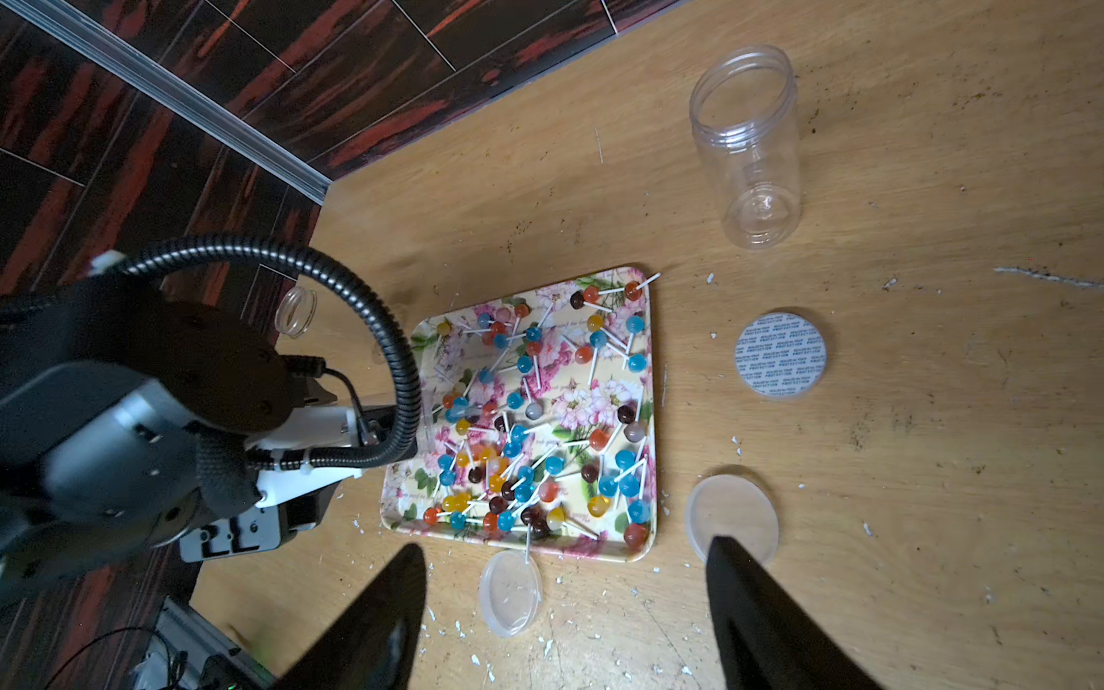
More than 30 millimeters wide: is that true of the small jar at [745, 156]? yep
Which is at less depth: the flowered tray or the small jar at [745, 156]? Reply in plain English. The small jar is nearer.
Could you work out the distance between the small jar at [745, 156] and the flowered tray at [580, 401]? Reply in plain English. It's about 201 millimeters.
